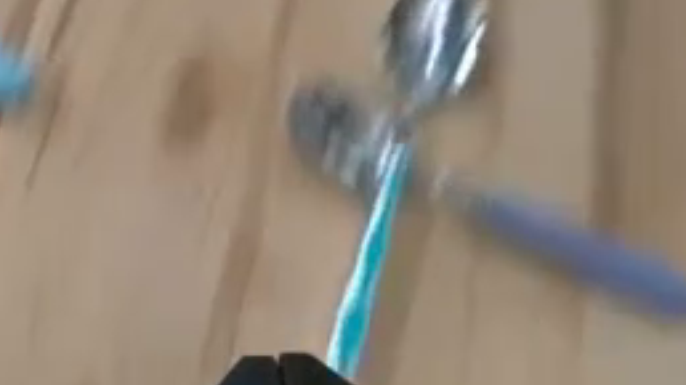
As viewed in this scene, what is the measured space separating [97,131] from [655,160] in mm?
217

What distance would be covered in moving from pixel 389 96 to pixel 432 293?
0.079 metres

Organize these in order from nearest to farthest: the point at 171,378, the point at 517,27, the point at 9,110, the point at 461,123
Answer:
the point at 171,378 < the point at 9,110 < the point at 461,123 < the point at 517,27

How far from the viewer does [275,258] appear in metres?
0.299

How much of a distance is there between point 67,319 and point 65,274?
0.051 feet

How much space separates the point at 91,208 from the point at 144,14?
3.25 inches

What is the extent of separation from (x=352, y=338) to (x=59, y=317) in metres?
0.098

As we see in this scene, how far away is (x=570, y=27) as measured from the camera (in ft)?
1.240

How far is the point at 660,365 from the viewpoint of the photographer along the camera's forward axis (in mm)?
325

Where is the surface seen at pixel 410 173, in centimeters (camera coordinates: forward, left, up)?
(32.6, -2.3, 0.6)

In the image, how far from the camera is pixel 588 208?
34.4 cm

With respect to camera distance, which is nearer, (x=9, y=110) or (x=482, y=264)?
(x=9, y=110)

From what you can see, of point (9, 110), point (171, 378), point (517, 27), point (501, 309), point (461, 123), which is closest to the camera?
point (171, 378)

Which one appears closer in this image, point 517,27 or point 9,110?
point 9,110

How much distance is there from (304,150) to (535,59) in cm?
10.8

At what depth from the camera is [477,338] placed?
30.9 cm

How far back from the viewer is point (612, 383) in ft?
1.038

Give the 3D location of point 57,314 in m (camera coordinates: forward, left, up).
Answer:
(0.269, 0.093, -0.040)

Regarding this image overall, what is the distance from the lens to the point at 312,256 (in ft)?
0.994

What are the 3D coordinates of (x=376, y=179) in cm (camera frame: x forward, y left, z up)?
(32.0, -1.1, 0.4)

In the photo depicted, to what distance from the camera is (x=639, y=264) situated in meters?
0.333

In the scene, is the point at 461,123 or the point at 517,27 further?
the point at 517,27

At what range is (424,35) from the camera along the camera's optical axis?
1.105 feet
